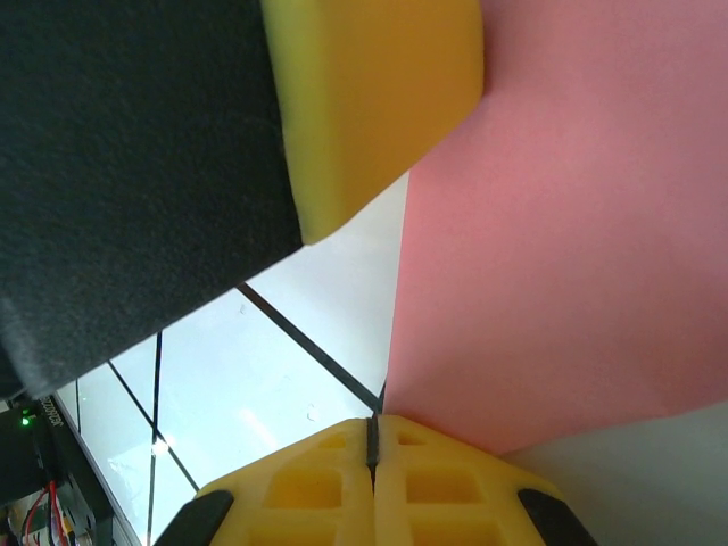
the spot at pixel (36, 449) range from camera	12.0 inches
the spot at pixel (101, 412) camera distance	9.8 inches
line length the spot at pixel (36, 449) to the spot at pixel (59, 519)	2.4 inches
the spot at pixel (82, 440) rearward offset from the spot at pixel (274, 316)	7.0 inches
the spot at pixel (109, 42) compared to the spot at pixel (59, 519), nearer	the spot at pixel (109, 42)
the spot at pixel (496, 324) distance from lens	3.0 inches
